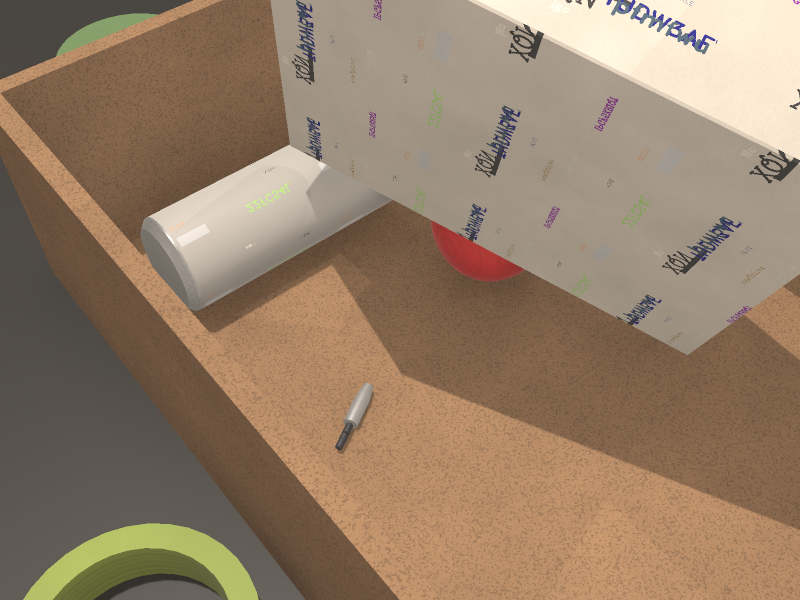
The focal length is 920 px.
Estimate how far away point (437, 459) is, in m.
0.416
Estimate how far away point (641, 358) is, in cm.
45.1
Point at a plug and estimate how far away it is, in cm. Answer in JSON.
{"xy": [355, 413], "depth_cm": 42.5}
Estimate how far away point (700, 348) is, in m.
0.454
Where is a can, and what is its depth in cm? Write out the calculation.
Pixel: (251, 224)
Edge pixels: (237, 171), (287, 259)
Apparent size = sqrt((287 - 237)^2 + (259 - 171)^2) = 101 px
True size ≈ 5.1 cm
Distance from the camera = focal length * true size / apparent size = 920 * 5.1 / 101 = 46.5 cm
